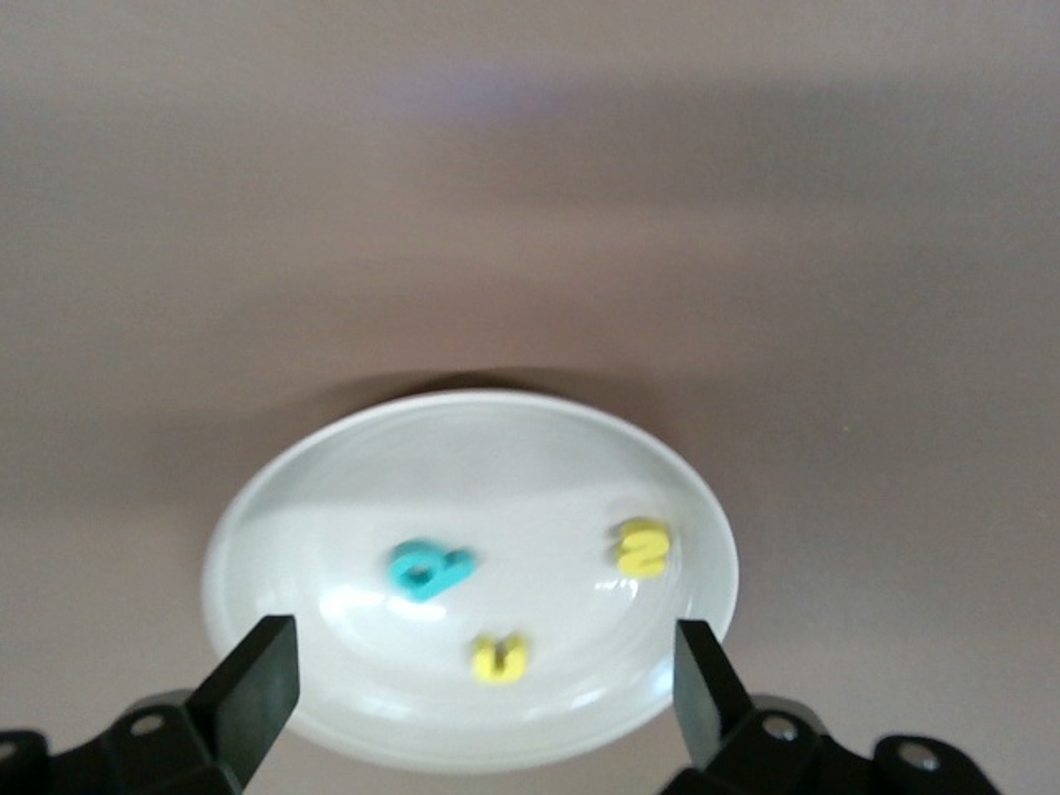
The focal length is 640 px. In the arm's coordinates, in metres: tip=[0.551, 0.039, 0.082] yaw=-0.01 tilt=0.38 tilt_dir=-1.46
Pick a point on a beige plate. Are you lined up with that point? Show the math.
Beige plate: pixel (282, 515)
Where the gripper would land: (490, 463)
Offset right in the picture ~ -0.077 m
Offset up in the picture ~ -0.016 m
Picture right, in the arm's axes = (cos(yaw), sin(yaw)) = (cos(-0.01), sin(-0.01)) = (1.000, -0.010)
Picture up, in the arm's axes = (-sin(yaw), cos(yaw)) = (0.010, 1.000)
Move = offset right * picture right + offset up * picture up = -0.077 * (1.000, -0.010) + (-0.016) * (0.010, 1.000) = (-0.077, -0.015) m
New position = tip + move = (0.551, 0.039) + (-0.077, -0.015) = (0.474, 0.024) m
Length of the move = sqrt((-0.077)**2 + (-0.015)**2) = 0.078 m
Lined up (within 0.02 m)? 0.078 >= 0.02, so no
